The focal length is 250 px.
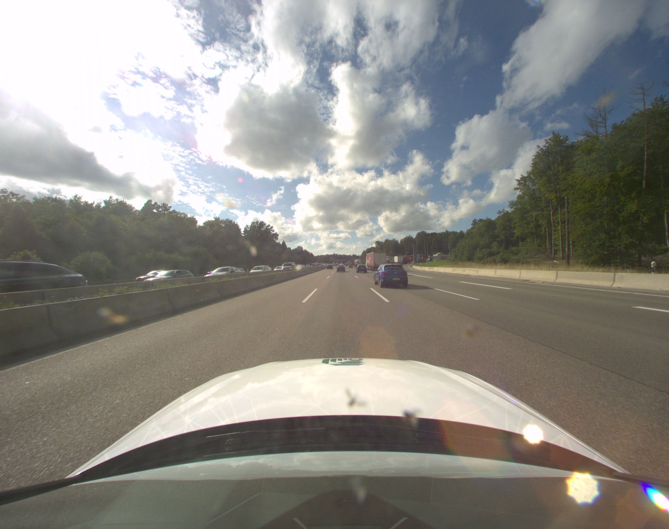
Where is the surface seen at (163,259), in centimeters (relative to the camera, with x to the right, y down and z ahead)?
(-3476, -66, 4954)

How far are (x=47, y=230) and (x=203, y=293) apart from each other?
54.7 m

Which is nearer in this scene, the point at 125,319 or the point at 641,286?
the point at 125,319

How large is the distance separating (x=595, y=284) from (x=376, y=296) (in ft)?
42.0

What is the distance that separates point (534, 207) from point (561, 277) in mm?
81387

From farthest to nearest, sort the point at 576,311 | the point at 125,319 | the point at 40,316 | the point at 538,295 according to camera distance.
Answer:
the point at 538,295
the point at 576,311
the point at 125,319
the point at 40,316

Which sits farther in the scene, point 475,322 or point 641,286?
point 641,286

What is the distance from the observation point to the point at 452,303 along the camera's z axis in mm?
9209

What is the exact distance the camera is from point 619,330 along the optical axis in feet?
17.6

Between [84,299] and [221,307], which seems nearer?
[84,299]

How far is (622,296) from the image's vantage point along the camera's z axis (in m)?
10.3

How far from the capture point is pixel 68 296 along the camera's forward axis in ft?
22.0

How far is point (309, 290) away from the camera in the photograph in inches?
593

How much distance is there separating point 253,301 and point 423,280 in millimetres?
15324

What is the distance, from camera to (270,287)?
17315 millimetres

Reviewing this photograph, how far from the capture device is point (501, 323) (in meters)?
6.24

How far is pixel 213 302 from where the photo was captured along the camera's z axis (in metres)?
10.8

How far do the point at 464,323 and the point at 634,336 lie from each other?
9.85ft

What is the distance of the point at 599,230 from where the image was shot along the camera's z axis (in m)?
33.2

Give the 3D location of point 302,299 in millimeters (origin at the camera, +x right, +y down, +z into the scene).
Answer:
(-1637, 1602, 11218)

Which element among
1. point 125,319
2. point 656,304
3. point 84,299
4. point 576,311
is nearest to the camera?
point 84,299

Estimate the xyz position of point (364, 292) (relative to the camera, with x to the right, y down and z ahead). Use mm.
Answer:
(1398, 1585, 13849)

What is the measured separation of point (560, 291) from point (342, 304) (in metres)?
11.1
